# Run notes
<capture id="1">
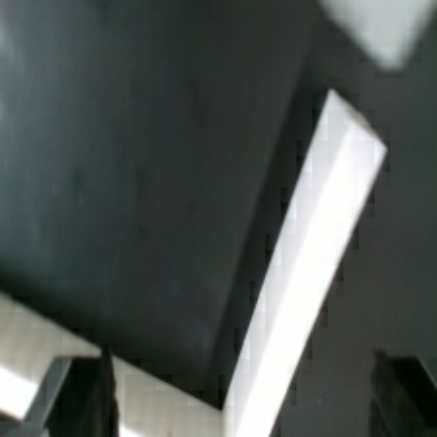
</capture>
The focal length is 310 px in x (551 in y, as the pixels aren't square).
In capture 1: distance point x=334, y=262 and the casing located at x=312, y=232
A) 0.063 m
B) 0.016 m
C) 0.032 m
B)
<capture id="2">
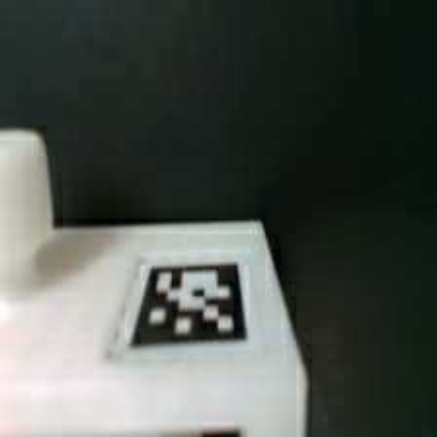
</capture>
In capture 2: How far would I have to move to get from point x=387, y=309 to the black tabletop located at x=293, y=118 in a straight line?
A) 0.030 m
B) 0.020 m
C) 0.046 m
C)
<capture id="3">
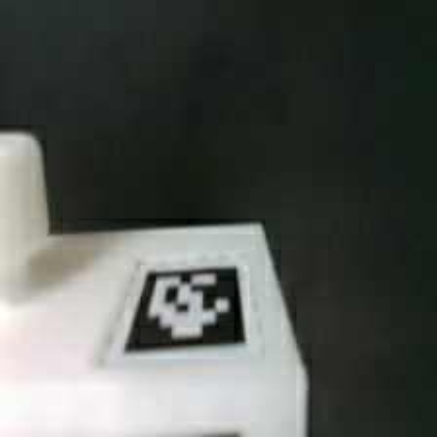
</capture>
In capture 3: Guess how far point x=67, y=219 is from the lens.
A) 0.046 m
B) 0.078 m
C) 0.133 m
C)
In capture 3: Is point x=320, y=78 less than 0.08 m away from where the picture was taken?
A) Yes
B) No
B)
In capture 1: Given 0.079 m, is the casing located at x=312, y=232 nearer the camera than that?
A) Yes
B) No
B)
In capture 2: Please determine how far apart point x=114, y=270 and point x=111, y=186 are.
0.019 m
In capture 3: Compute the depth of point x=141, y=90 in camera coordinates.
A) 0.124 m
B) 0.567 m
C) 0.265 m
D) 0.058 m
A)
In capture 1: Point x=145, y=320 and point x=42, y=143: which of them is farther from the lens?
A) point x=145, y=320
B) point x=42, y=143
A)
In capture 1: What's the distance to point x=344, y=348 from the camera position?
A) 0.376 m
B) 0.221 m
B)
